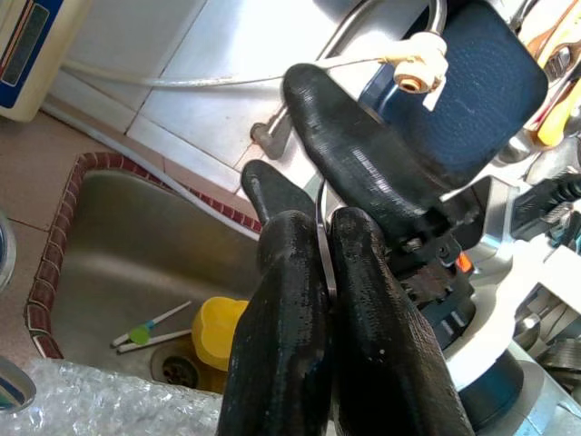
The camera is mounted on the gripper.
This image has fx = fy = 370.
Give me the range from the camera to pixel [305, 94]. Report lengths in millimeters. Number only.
121
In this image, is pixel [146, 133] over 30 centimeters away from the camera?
Yep.
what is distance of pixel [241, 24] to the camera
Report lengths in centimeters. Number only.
48.5
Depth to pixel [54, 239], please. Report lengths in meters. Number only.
0.274
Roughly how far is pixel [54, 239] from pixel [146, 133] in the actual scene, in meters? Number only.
0.274
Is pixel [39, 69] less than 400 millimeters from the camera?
Yep.
